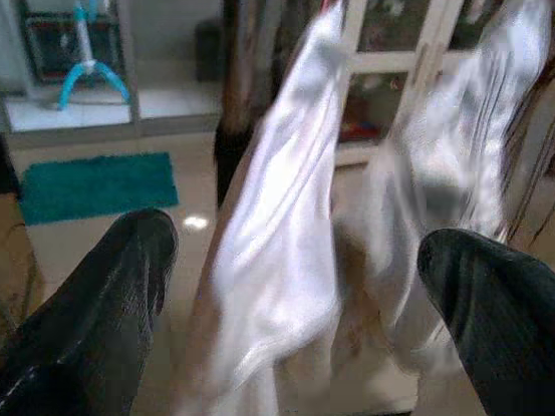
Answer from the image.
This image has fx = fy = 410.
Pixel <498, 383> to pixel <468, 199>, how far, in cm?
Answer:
17.2 cm.
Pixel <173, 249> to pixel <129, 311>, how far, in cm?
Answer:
2.9 cm.
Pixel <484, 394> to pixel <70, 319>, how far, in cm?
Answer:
7.7 cm.
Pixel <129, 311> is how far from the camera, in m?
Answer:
0.074 m.
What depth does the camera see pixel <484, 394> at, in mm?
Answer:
81 mm.
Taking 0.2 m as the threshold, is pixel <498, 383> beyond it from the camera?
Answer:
No.
